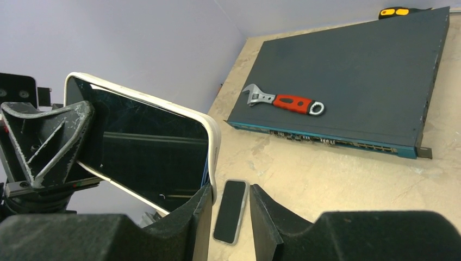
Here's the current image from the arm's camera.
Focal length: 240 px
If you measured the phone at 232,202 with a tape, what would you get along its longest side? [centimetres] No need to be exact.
15 cm.
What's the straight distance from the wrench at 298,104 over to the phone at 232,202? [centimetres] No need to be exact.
28 cm.
